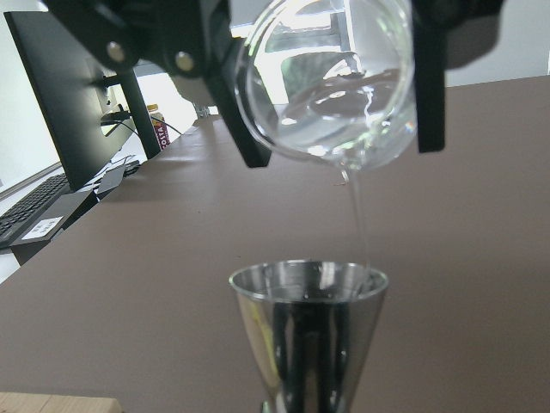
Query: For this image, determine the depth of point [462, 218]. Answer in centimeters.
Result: approximately 51 cm
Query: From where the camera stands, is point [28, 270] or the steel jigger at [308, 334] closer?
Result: the steel jigger at [308, 334]
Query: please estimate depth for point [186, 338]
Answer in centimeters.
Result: approximately 40 cm
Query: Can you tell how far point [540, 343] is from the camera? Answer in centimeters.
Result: approximately 33 cm
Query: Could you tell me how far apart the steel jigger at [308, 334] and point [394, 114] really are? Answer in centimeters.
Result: approximately 7 cm
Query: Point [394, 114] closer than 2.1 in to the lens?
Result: no
